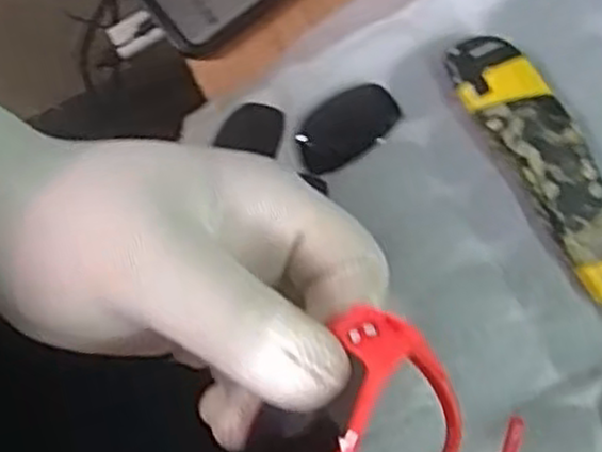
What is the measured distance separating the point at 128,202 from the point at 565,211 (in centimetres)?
23.8

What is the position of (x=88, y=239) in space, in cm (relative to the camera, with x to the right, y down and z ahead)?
(-5.4, 0.3, 20.9)

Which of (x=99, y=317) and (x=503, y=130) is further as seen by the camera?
(x=503, y=130)

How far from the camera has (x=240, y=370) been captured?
0.202 metres

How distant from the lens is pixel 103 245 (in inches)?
8.21

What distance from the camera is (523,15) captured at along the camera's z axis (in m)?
0.414

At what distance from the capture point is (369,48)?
417mm

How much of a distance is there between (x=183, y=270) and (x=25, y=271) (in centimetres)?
4.2

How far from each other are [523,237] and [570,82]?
0.280ft

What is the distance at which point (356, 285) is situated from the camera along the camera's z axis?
0.227m

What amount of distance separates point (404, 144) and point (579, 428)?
16.0 centimetres

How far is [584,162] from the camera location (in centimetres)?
38.7

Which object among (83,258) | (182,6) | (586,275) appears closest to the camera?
(83,258)

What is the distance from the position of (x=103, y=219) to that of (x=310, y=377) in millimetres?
68

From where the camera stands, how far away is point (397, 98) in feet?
1.343

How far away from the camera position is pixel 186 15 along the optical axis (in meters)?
0.542

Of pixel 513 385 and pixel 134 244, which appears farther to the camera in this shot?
pixel 513 385

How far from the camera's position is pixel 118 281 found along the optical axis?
0.670ft

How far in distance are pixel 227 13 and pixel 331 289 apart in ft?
1.170

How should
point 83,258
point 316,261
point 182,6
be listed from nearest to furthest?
point 83,258 → point 316,261 → point 182,6

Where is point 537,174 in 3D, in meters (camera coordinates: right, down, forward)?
(0.113, -0.025, 0.384)

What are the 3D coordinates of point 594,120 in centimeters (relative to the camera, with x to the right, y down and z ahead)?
(14.9, -5.3, 40.7)
